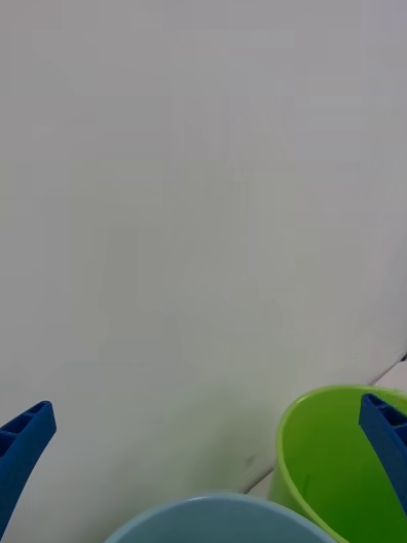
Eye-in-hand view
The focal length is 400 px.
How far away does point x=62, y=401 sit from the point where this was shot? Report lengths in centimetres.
25.6
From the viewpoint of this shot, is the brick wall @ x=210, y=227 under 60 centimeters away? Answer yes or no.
Can't see any brick wall.
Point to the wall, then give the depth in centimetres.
x=214, y=171, 27.5 centimeters
